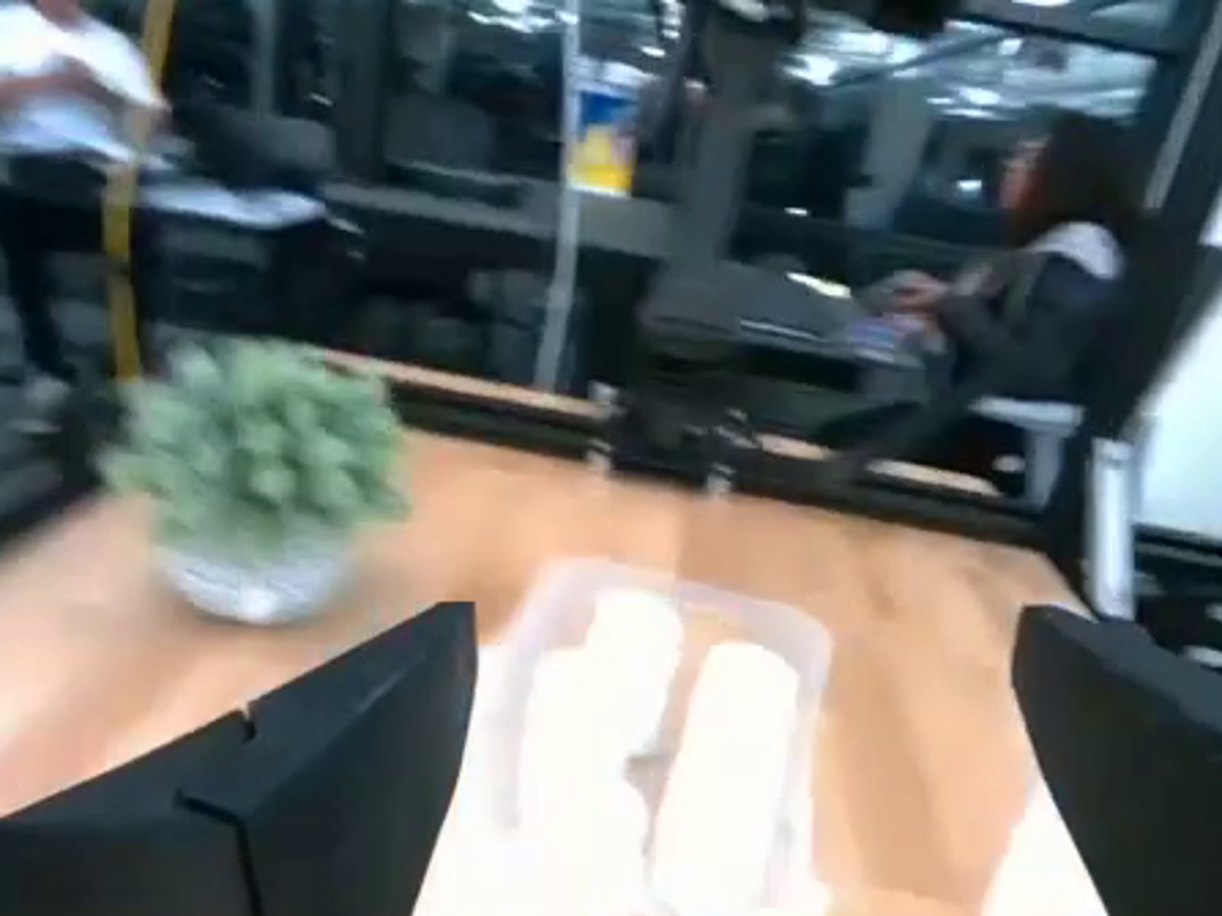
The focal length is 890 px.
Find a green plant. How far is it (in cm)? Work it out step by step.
Position in the image: (258, 452)
Endpoints: (110, 448), (397, 448)
Size in the image = 397 - 110 = 287 px
Physical size ≈ 14.2 cm
Depth = focal length × physical size / size in the image = 890 × 14.2 / 287 = 44.0 cm
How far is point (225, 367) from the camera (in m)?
0.459
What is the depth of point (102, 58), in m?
2.093
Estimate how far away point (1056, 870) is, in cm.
35.1
